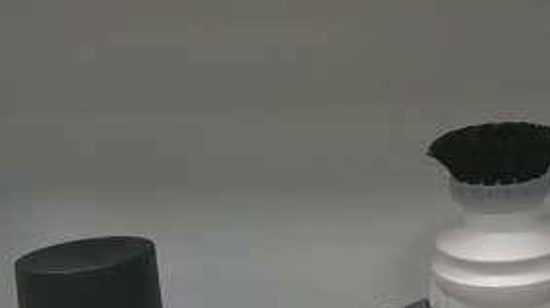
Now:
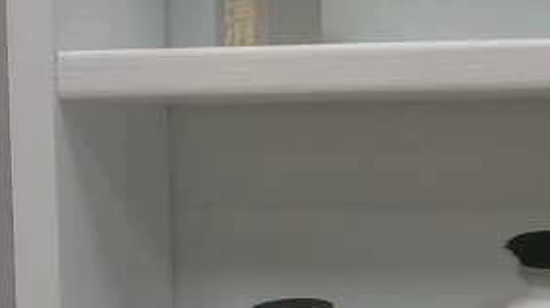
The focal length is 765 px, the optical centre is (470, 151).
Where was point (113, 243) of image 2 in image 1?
out of view
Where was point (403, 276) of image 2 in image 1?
[288, 197]
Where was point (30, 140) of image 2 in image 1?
out of view
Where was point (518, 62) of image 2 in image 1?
out of view
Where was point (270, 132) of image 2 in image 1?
out of view
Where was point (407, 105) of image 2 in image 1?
out of view
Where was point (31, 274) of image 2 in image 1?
out of view
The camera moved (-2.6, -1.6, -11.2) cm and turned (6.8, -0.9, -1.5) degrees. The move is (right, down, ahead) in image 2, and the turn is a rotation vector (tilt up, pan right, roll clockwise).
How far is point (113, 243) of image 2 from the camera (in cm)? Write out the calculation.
In image 1: out of view, so can't triangulate
Depth ≈ 31.8 cm
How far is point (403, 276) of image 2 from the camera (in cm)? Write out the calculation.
In image 1: (288, 197)
Lens distortion: small
Without the rotation = (288, 197) rotated by (-6.8, 0.9, 1.5) degrees = (296, 284)
Parallax in x = 296 - 403 = -107 px
Pixels from centre = 296 - 470 = -174 px
Depth = (focal length × move right - pixels from centre × move ahead) / parallax = (765 × (-2.6) - (-174) × (-11.2)) / (-107) = (-1989 - 1948.8) / (-107) = -3937.8 / (-107) = 36.8 cm
